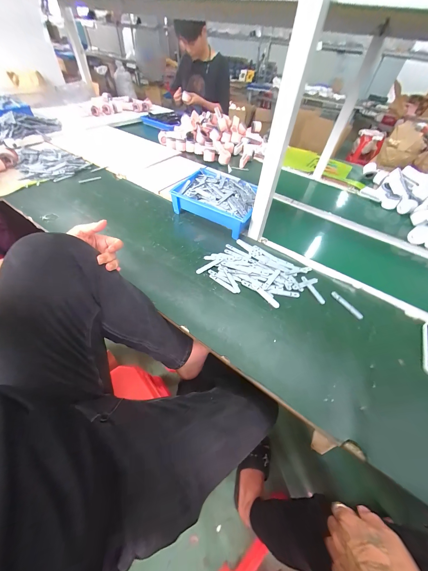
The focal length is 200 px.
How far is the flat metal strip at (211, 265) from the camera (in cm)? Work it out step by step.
Endpoints: (196, 273), (222, 258)
True span ~ 8.9 cm
Span in pixels = sqrt((222 - 196)**2 + (273 - 258)**2) = 30 px
Depth = focal length * true span / span in pixels = 200 * 8.9 / 30 = 59.3 cm
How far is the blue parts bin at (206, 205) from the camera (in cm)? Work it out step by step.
Endpoints: (170, 190), (248, 224)
True span ~ 32.0 cm
Span in pixels = sqrt((248 - 170)**2 + (224 - 190)**2) = 85 px
Depth = focal length * true span / span in pixels = 200 * 32.0 / 85 = 75.3 cm
